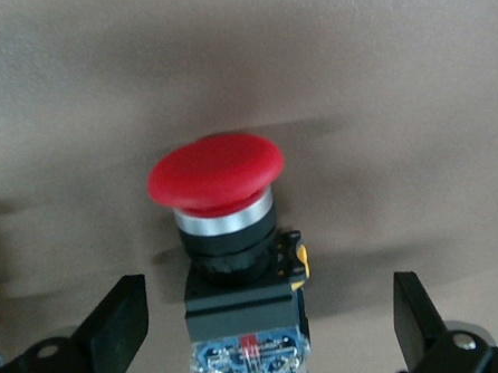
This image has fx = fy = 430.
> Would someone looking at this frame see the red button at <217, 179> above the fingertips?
yes
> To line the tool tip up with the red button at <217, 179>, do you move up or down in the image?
up
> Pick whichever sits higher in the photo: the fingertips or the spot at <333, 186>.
the spot at <333, 186>
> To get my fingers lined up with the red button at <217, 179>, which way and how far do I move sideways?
12 mm to the left
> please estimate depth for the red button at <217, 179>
121 mm
